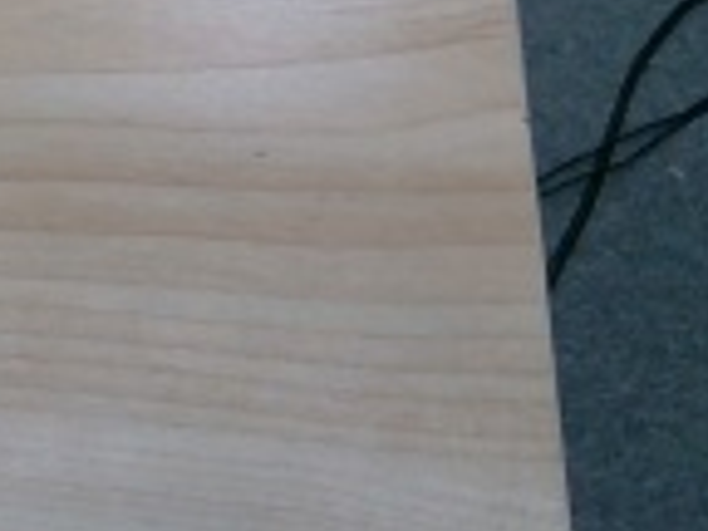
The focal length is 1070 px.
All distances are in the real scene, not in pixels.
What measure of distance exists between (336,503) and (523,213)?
6.1cm

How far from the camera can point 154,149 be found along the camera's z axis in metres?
0.170

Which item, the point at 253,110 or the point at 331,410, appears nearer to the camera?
the point at 331,410

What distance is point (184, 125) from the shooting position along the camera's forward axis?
0.174 metres

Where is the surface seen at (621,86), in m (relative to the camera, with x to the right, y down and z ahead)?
(0.253, -0.174, 1.118)

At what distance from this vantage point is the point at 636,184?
1.055 metres

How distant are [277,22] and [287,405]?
0.074 metres

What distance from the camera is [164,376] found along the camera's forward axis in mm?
150

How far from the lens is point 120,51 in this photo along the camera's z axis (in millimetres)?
180

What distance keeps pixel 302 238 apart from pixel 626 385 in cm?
80.6

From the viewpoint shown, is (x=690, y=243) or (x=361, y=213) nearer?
(x=361, y=213)

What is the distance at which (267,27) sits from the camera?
0.190 metres

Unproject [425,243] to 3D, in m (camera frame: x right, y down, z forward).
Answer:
(0.010, -0.003, 0.173)

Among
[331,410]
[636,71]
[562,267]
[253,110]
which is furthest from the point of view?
[636,71]

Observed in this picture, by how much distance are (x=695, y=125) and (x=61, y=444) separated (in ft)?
3.437

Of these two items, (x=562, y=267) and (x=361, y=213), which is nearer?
(x=361, y=213)

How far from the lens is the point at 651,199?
1049 mm

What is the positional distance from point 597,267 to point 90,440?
2.901ft

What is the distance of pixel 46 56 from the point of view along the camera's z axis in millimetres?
176

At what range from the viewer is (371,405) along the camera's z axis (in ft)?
0.510

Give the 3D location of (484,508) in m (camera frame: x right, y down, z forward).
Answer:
(0.017, 0.033, 0.151)

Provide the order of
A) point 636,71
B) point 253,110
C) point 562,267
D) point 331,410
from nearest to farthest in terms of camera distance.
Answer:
point 331,410
point 253,110
point 562,267
point 636,71

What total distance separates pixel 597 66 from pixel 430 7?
3.153ft
